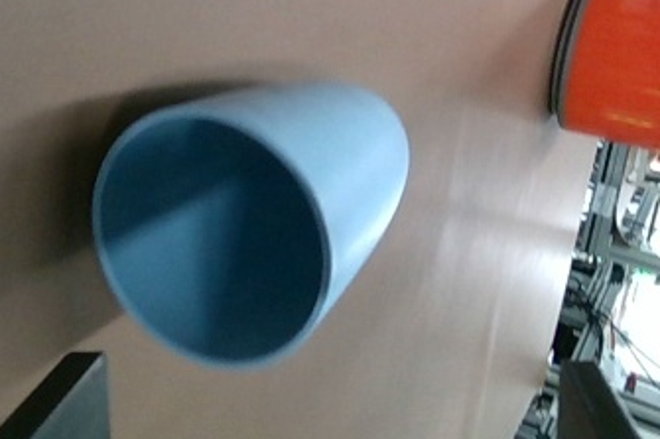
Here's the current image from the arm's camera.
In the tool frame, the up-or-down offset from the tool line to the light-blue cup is two centimetres up.
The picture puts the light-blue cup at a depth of twenty-seven centimetres.
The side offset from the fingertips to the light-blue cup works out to four centimetres left.
